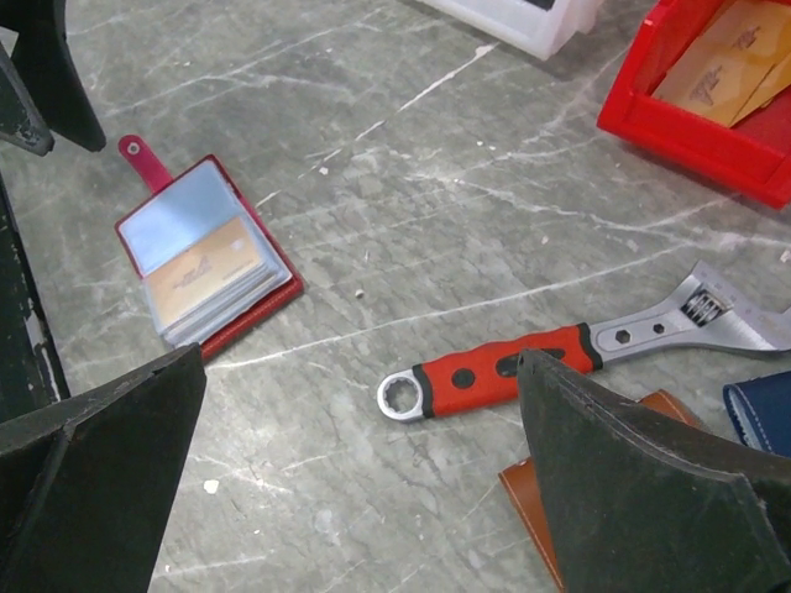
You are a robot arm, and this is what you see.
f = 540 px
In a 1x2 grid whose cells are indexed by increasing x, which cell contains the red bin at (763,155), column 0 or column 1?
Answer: column 1
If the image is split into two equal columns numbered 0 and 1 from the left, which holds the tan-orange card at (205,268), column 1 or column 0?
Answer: column 0
